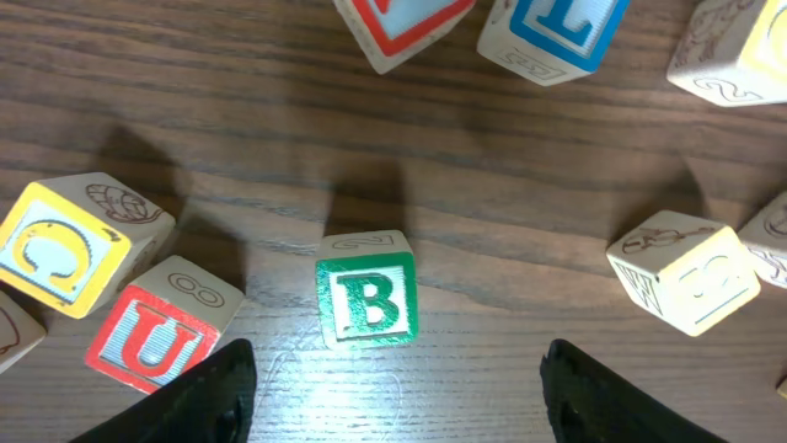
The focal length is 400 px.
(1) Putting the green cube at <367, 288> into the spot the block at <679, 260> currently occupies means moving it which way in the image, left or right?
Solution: Right
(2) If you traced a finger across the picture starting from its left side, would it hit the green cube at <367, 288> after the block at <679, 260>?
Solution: No
